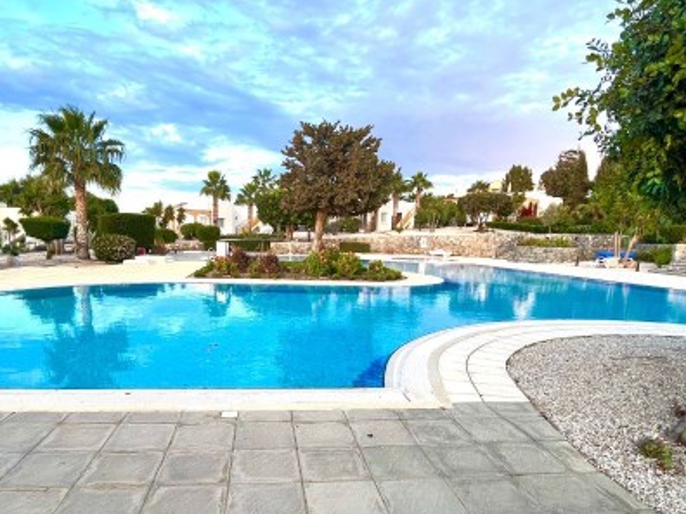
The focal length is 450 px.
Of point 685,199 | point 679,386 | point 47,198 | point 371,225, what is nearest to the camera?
point 685,199

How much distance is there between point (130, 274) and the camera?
2024 centimetres

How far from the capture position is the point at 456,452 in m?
4.06

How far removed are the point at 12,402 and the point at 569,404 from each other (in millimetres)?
6581

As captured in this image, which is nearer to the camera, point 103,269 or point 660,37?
point 660,37

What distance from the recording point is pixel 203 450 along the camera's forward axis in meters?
3.77

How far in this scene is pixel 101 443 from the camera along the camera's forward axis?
12.5 feet

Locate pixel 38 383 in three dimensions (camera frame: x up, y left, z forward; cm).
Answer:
(-217, 524, 709)

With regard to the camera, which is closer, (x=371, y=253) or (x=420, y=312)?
(x=420, y=312)

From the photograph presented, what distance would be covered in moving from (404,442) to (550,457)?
1.30 m

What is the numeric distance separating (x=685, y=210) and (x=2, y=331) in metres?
13.1

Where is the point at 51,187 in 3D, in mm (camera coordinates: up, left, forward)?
(3669, 15863, 23695)

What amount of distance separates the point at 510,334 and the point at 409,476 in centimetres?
650

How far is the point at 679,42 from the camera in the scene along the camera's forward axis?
360cm

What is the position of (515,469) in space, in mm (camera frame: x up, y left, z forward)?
(-1846, -1464, 3813)

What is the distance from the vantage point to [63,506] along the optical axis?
112 inches

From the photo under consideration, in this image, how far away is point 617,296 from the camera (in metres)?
18.4

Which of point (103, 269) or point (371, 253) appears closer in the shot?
point (103, 269)

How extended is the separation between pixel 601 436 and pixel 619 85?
10.8 ft

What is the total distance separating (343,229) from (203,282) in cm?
3539

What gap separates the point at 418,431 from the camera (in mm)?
4477

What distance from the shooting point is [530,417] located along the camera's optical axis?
505cm

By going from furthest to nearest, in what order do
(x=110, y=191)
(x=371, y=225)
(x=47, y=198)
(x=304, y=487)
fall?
(x=371, y=225), (x=47, y=198), (x=110, y=191), (x=304, y=487)
